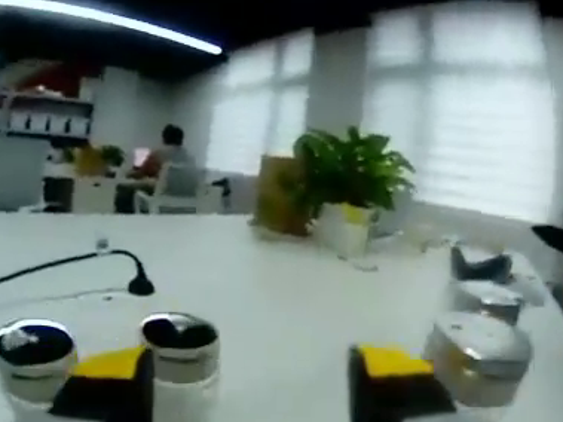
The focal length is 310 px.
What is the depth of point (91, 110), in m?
4.257
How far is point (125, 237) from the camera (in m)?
0.699
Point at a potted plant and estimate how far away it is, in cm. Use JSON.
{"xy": [351, 179], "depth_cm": 85.2}
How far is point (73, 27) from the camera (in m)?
3.523
